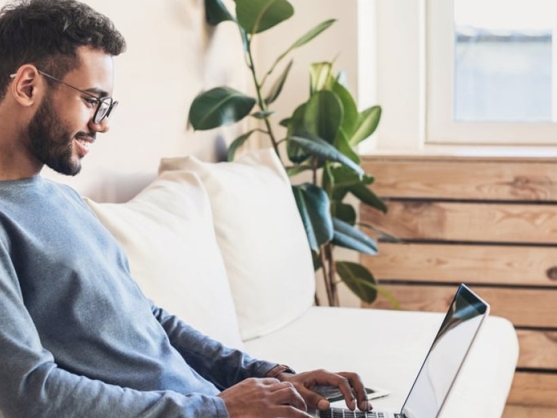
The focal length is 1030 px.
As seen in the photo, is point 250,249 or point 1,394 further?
point 250,249

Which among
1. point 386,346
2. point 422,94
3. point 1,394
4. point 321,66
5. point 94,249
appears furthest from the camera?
point 422,94

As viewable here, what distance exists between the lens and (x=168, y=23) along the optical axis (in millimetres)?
2448

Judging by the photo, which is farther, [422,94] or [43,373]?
[422,94]

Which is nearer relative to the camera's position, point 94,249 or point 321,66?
point 94,249

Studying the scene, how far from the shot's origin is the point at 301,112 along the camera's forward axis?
2761 millimetres

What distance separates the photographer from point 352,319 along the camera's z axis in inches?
97.0

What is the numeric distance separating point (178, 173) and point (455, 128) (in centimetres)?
150

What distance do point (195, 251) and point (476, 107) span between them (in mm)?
1711

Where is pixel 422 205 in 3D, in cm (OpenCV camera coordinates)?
(43, -1, 309)

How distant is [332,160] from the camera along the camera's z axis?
8.41ft

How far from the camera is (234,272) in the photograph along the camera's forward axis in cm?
220

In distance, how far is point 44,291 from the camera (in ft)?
4.17

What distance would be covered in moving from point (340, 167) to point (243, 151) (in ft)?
1.28

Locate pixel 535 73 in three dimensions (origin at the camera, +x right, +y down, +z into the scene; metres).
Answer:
(0.83, -0.44, 3.36)

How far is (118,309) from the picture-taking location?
1.38 metres

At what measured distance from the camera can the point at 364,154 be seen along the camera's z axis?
3.12 m

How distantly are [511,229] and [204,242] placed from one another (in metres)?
1.34

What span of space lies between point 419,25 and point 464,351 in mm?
1882

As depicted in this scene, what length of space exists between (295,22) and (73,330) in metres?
2.02

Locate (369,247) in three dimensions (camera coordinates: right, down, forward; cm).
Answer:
(24, 10, 279)

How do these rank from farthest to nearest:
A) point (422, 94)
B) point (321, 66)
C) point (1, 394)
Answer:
1. point (422, 94)
2. point (321, 66)
3. point (1, 394)

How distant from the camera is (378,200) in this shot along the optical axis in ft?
9.51
